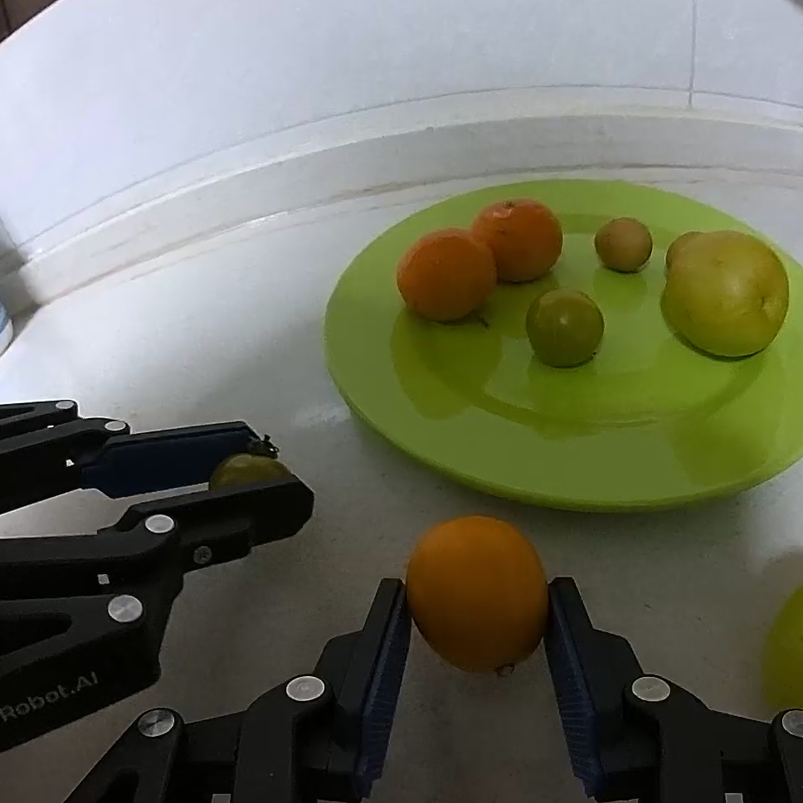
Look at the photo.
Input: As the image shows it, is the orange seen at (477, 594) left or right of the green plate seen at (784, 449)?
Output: left
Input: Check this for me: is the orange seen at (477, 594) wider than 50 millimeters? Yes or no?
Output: no
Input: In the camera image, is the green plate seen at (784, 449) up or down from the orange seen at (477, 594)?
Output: up
